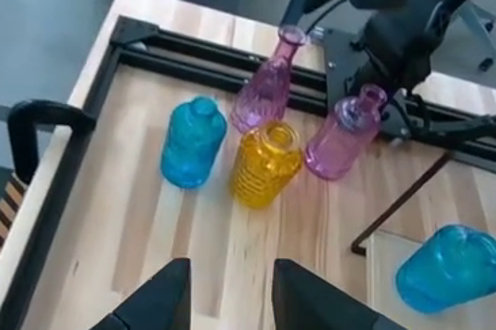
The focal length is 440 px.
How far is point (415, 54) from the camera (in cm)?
53.5
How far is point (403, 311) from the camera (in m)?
0.445
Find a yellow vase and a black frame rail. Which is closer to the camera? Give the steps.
Yellow vase: at (269, 160), depth ≈ 46.4 cm
Black frame rail: at (175, 56), depth ≈ 64.7 cm
Depths: 46.4 < 64.7
Closer: yellow vase
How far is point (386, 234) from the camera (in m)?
0.494
